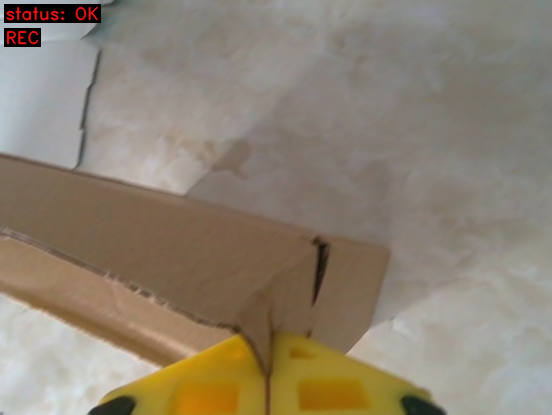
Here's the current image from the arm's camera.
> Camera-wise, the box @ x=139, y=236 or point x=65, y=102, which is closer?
The box @ x=139, y=236
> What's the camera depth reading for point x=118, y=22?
~34.6 cm
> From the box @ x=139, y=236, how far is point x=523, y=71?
~23.4 cm
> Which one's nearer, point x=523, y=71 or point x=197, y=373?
Point x=197, y=373
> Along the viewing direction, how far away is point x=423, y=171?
~24.6 cm
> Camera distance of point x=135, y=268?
~8.4 cm
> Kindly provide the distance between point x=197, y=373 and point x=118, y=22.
~35.6 cm
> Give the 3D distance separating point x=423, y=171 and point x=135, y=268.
~20.3 cm
